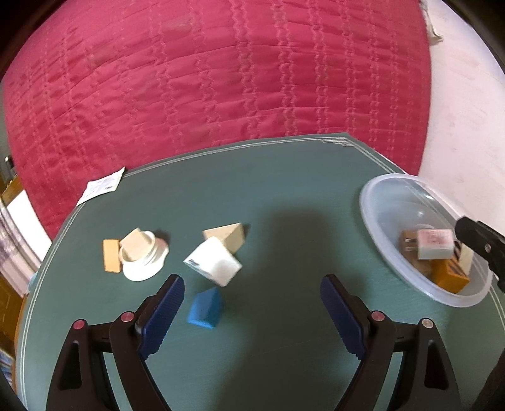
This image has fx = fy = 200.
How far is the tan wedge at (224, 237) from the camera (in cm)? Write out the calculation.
True size ≈ 2.5 cm
Opposite edges: (222, 226), (228, 250)
Size in the image = √((228 − 222)² + (250 − 226)²) = 25 px
Distance from the camera = focal length × true size ÷ size in the image = 200 × 2.5 ÷ 25 = 20.0 cm
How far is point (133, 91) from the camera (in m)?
0.331
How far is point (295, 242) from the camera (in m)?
0.212
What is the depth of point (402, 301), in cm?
13.7
